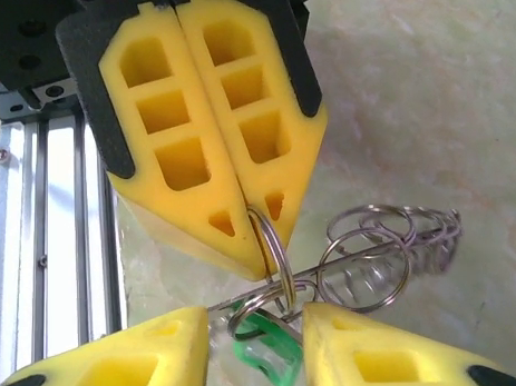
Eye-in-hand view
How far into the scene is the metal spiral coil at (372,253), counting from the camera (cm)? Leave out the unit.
30.7
